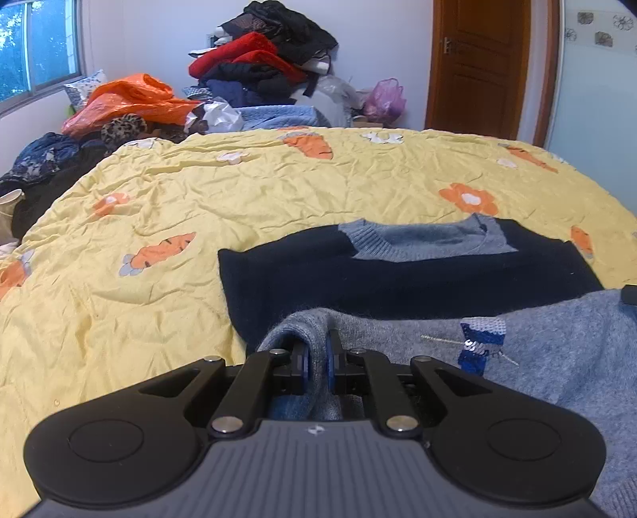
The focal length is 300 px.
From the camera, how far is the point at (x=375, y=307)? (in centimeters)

It's about 21.5 centimeters away.

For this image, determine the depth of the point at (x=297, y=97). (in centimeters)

Estimated at 167.1 centimeters.

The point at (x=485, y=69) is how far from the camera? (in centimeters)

The depth is 175.0 centimeters.

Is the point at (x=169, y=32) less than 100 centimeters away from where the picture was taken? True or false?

false

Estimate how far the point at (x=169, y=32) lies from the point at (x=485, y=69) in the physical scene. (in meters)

Roughly 2.623 meters.

